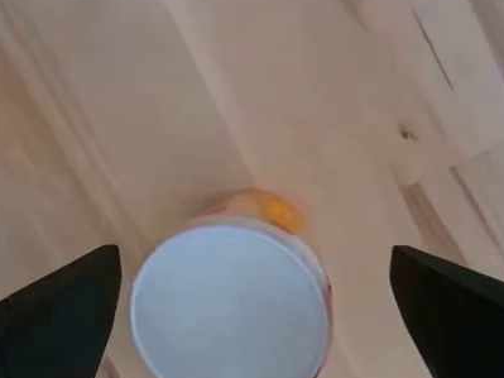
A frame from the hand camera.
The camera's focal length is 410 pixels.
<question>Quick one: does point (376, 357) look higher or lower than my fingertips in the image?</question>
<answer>lower</answer>
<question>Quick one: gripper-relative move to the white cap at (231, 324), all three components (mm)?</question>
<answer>9 millimeters left / 3 millimeters down / 22 millimeters back</answer>
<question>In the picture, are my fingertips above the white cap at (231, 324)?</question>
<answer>yes</answer>
